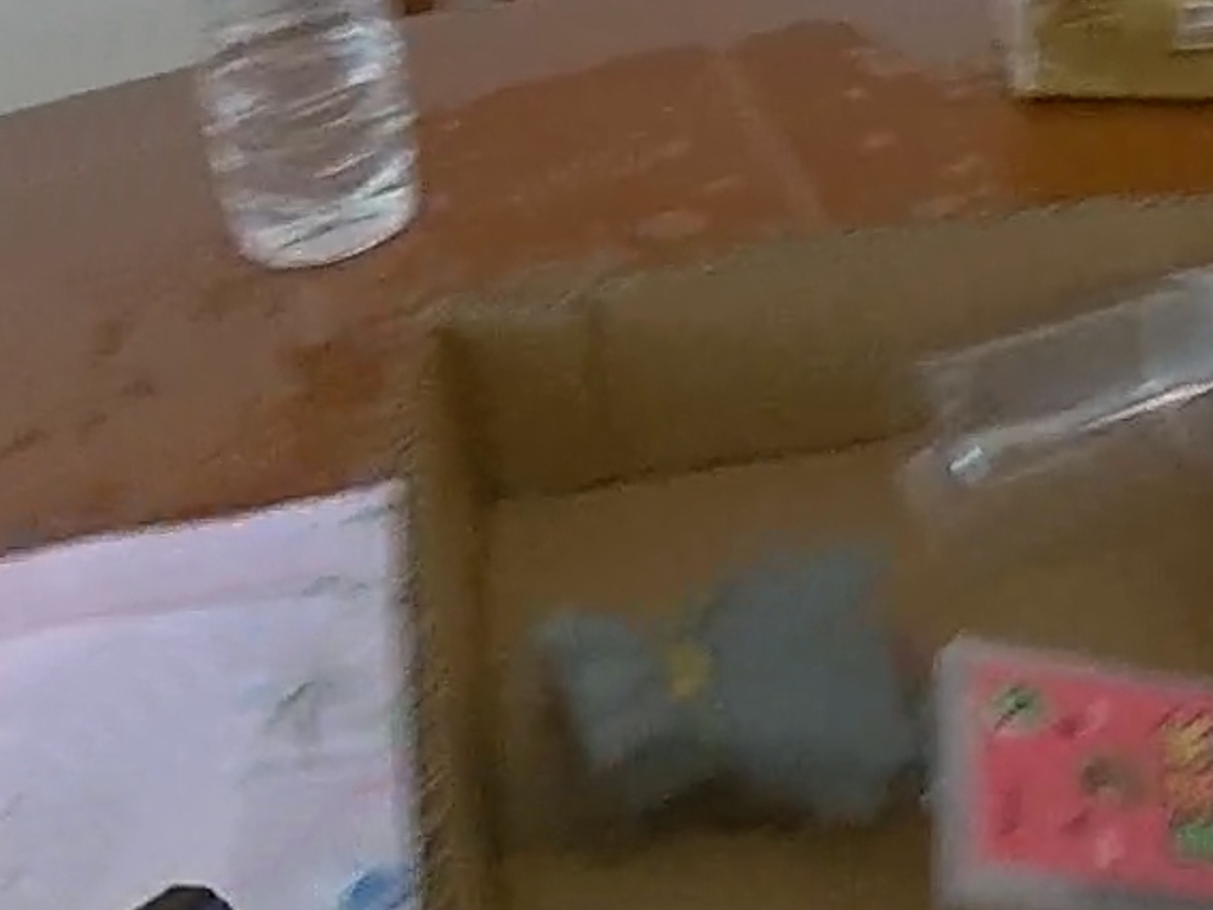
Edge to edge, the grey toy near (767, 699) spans 4.4 cm.
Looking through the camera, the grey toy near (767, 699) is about 29.9 cm away.
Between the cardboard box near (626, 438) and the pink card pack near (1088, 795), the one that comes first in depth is the pink card pack.
